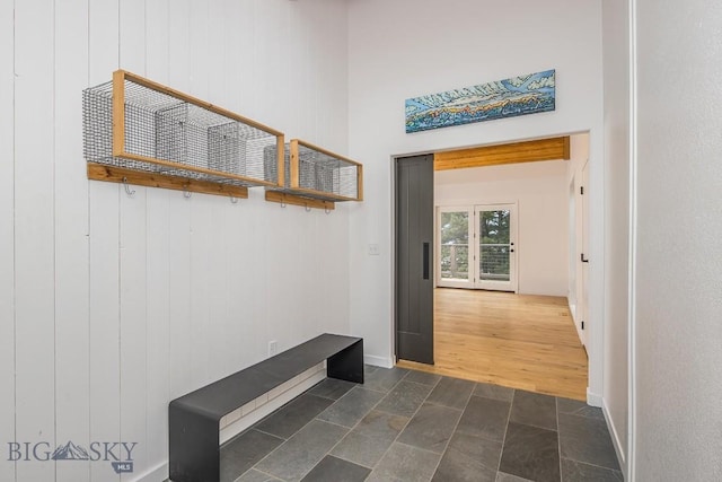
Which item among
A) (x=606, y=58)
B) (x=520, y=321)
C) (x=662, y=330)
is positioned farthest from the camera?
(x=520, y=321)

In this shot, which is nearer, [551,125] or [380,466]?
[380,466]

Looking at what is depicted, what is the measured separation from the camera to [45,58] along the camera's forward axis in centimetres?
141

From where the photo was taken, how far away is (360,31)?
3.67 meters

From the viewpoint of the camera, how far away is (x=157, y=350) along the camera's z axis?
1.84 meters

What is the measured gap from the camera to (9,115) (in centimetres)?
131

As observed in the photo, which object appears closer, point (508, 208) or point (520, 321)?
point (520, 321)

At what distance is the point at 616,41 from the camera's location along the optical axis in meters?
2.11

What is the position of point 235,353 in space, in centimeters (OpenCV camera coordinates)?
(-86, 78, 232)

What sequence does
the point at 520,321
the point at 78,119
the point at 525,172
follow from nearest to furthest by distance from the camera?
the point at 78,119 → the point at 520,321 → the point at 525,172

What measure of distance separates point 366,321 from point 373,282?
43 centimetres

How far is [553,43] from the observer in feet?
9.16

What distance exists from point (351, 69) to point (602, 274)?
312 cm

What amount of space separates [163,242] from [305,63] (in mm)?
2095

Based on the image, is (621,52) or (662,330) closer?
(662,330)

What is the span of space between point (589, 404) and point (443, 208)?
6.67 m

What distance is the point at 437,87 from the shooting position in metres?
3.28

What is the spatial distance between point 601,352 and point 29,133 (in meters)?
3.68

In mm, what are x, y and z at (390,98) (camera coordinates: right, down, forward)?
(311, -1477, 3504)

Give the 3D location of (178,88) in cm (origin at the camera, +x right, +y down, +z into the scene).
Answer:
(-107, -89, 197)

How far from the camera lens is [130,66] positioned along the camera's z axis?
1.72m

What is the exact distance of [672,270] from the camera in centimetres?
116

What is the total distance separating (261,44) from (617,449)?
11.9 feet
